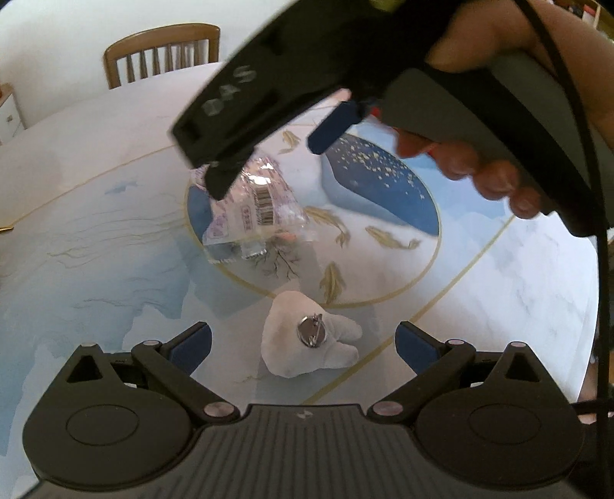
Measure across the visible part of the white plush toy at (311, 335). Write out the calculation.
Actual span: about 4.1 cm
Edges: (306, 372), (317, 303)
Apparent span = sqrt((317 - 306)^2 + (372 - 303)^2) = 70 px
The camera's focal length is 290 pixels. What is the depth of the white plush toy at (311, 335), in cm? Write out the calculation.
Distance from the camera = focal length * actual span / apparent span = 290 * 4.1 / 70 = 17.0 cm
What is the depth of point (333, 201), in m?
0.262
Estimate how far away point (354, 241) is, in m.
0.237
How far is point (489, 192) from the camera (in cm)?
10.1
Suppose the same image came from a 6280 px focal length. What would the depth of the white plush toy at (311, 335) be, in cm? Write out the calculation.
Distance from the camera = focal length * actual span / apparent span = 6280 * 4.1 / 70 = 367.8 cm
